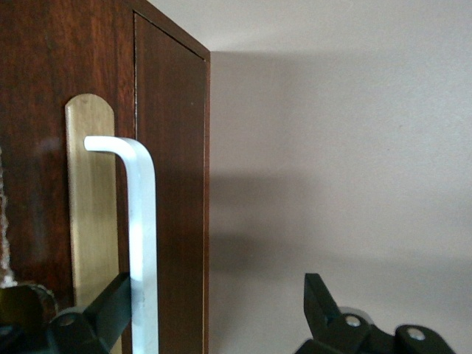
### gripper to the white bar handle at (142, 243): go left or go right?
Left

